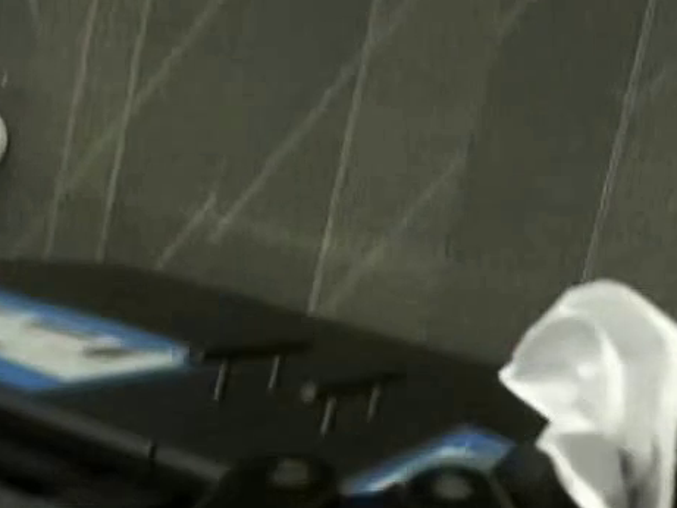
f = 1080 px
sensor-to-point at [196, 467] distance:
539mm.
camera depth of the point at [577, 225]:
1159mm.
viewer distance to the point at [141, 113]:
1402mm.
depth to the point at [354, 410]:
695mm.
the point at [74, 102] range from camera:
1446mm.
